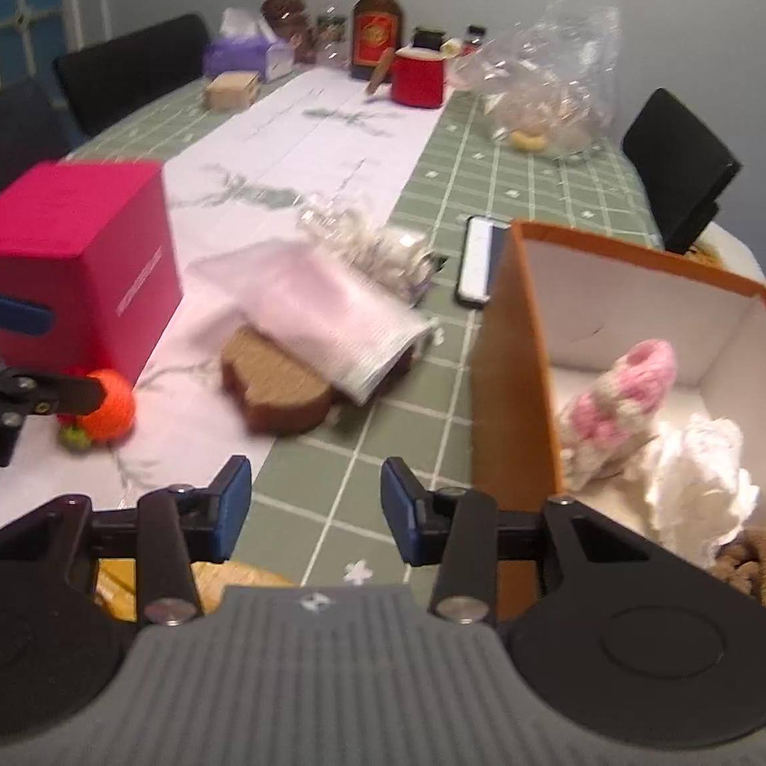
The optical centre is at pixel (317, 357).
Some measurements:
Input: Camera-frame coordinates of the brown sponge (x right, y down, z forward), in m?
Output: (-0.020, 0.028, 0.289)
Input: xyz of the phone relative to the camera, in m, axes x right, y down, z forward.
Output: (0.164, -0.111, 0.460)
